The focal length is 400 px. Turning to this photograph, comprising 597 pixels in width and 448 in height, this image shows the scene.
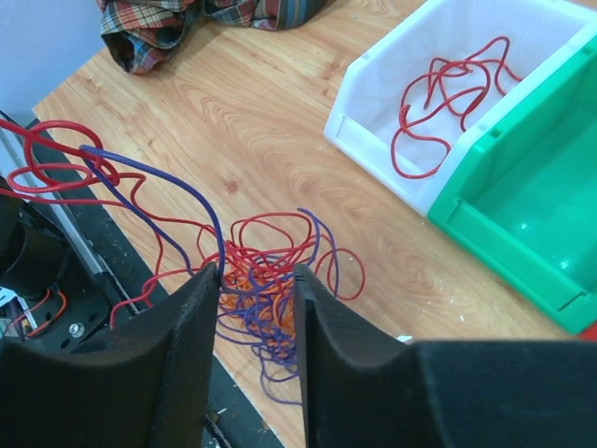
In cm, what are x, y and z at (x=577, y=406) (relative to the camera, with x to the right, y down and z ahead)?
(2.2, 1.4, 3.2)

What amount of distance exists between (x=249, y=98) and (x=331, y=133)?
0.448 ft

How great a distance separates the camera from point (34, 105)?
579 mm

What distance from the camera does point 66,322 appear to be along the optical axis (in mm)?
373

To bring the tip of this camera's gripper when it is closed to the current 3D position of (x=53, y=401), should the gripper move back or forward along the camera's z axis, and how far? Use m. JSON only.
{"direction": "back", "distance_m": 0.108}

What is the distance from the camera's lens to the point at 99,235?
438mm

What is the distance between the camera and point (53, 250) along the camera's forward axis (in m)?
0.380

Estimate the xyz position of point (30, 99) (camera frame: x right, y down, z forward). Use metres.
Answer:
(-0.405, -0.188, 0.574)

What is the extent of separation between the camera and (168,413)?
0.242ft

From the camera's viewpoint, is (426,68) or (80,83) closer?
(426,68)

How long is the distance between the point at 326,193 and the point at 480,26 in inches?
7.98

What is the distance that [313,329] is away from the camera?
0.292 feet

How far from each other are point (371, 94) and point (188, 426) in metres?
0.325

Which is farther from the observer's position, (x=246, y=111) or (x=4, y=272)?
(x=246, y=111)

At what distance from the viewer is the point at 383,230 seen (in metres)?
0.348

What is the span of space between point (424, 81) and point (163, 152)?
285 millimetres

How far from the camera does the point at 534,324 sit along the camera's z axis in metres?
0.293

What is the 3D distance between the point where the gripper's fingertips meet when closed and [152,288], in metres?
0.275

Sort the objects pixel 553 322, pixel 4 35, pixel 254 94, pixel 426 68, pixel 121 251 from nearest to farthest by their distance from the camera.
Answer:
pixel 553 322
pixel 426 68
pixel 121 251
pixel 254 94
pixel 4 35

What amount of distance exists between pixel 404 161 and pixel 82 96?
44.6 centimetres

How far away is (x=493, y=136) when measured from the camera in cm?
27.5

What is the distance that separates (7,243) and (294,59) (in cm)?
34.3

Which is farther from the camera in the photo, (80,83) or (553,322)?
(80,83)

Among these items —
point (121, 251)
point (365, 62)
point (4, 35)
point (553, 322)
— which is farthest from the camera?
point (4, 35)

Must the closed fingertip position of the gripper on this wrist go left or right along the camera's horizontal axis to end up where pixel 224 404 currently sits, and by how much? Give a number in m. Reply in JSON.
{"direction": "left", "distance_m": 0.046}

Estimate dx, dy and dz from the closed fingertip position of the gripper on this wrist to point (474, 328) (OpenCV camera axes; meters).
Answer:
(0.143, 0.057, 0.152)

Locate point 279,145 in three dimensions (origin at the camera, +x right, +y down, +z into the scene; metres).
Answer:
(-0.020, -0.081, 0.411)
